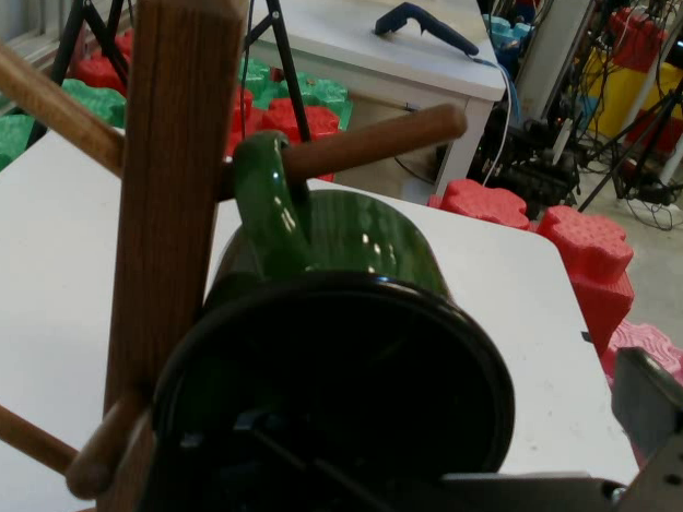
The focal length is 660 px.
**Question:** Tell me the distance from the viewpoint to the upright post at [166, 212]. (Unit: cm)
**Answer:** 16.5

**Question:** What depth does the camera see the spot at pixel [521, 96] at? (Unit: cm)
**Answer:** 217.2

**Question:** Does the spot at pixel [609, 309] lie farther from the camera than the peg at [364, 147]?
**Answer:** Yep

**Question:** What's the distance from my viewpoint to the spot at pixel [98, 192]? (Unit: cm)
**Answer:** 66.9

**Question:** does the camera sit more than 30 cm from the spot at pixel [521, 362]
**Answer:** Yep

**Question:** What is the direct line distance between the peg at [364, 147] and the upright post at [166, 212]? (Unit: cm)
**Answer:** 5.2

